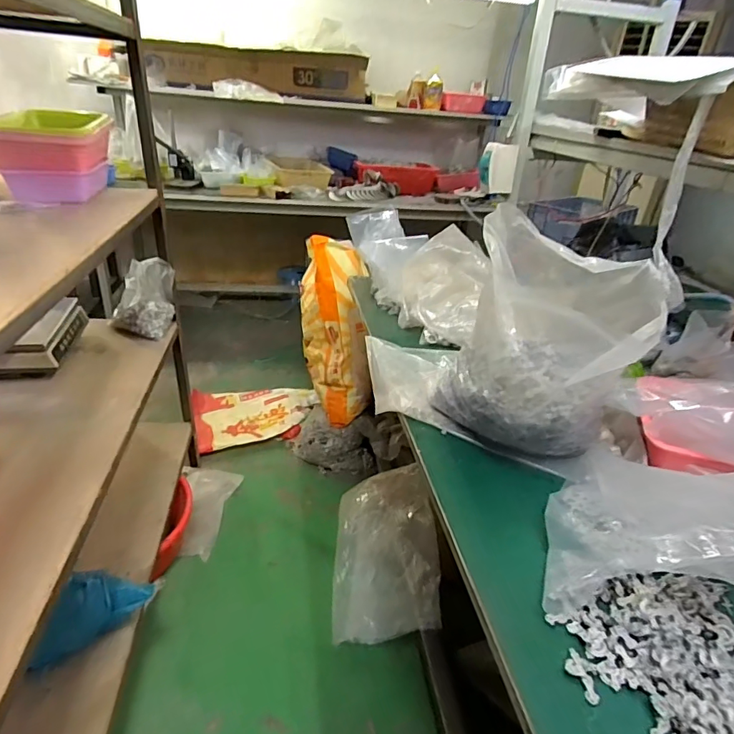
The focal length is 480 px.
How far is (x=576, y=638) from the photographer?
533 millimetres

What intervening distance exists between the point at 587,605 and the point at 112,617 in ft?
3.036

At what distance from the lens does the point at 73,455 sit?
93.5cm

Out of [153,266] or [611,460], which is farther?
[153,266]

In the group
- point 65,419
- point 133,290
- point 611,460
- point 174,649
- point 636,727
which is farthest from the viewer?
point 133,290

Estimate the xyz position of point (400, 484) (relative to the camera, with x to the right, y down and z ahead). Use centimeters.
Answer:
(10.0, 35.2, 145.0)

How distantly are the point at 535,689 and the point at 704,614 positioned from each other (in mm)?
252

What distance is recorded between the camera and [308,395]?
2.082 m

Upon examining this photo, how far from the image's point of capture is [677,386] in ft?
2.624

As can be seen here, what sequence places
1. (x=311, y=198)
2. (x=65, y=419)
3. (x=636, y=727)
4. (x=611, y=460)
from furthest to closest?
(x=311, y=198), (x=65, y=419), (x=611, y=460), (x=636, y=727)

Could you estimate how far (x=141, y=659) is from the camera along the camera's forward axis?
115.2cm

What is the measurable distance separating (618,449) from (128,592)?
3.309ft

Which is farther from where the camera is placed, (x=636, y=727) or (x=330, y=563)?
(x=330, y=563)

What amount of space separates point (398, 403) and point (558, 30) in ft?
3.878

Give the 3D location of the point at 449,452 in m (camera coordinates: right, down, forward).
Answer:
(0.138, 0.142, 0.809)

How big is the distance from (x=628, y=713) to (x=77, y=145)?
4.460 ft

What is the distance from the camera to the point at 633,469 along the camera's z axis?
751 millimetres

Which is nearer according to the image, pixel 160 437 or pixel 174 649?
pixel 174 649

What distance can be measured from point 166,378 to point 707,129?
1792 mm

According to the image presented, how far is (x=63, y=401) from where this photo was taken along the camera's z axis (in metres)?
1.075

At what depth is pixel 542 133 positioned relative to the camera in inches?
54.79

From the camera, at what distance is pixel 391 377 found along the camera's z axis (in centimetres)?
94.7

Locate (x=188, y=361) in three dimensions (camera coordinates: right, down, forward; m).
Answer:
(-0.924, -0.028, 2.516)
